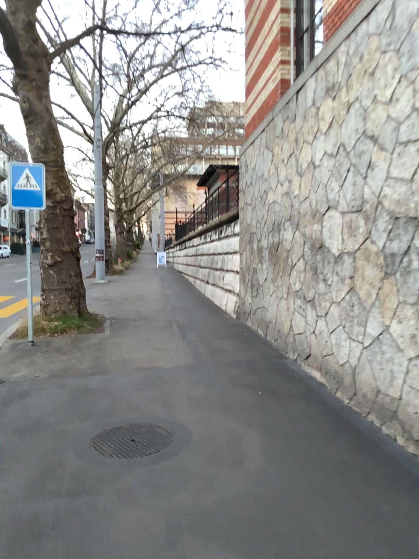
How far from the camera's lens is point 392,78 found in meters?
3.60

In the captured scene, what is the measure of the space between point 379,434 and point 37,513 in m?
2.58

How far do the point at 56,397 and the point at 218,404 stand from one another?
5.54 feet

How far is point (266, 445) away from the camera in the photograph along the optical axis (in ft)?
11.8

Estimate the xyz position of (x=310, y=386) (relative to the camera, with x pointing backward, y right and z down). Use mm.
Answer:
(-4984, 1095, 1222)

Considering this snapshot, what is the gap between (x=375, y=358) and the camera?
4004 mm

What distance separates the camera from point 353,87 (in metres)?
4.36

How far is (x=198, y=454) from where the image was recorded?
3482 millimetres

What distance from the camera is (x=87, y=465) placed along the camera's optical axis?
11.0ft

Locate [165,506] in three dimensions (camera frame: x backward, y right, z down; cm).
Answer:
(-280, -26, 142)

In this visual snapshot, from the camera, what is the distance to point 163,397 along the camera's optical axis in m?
4.77

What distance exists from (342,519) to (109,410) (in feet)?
8.16

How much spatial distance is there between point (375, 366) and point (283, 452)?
1.16 metres

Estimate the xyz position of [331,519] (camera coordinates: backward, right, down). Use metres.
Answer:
(-2.62, 0.70, 1.40)

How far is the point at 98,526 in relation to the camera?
2.62 metres

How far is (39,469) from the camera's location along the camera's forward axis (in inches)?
130
